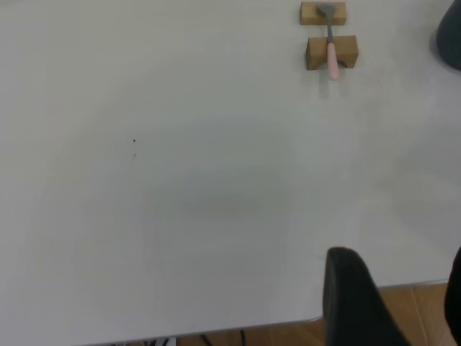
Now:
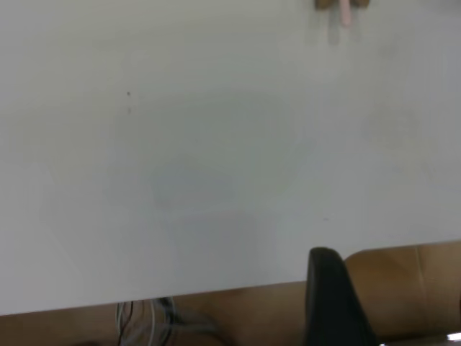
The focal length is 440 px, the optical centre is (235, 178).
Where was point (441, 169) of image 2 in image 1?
[433, 209]
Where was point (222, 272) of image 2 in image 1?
[221, 309]
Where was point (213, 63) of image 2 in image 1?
[214, 115]
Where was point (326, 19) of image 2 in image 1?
[317, 78]
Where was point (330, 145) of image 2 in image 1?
[324, 187]
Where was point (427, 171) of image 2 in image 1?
[419, 211]
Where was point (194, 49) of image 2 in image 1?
[196, 103]
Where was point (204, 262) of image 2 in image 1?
[203, 299]
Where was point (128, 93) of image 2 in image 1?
[134, 141]
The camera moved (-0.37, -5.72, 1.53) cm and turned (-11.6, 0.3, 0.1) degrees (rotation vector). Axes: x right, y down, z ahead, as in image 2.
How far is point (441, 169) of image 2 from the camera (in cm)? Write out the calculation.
In image 1: (433, 209)
Lens distortion: small
Corrected for the turn = (433, 209) rotated by (11.6, -0.3, -0.1) degrees = (431, 119)
Shift in y = 119 - 169 = -50 px
Pixels from centre = 119 - 178 = -59 px
Depth = (focal length × move down - pixels from centre × move ahead) / shift = (440 × (-5.72) - (-59) × 1.53) / (-50) = (-2516.8 - (-90.27)) / (-50) = -2426.53 / (-50) = 48.5 cm
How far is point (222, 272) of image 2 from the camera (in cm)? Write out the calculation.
In image 1: (221, 309)
Lens distortion: small
Corrected for the turn = (221, 309) rotated by (11.6, -0.3, -0.1) degrees = (219, 216)
Shift in y = 216 - 272 = -56 px
Pixels from centre = 216 - 178 = 38 px
Depth = (focal length × move down - pixels from centre × move ahead) / shift = (440 × (-5.72) - 38 × 1.53) / (-56) = (-2516.8 - 58.14) / (-56) = -2574.94 / (-56) = 46.0 cm
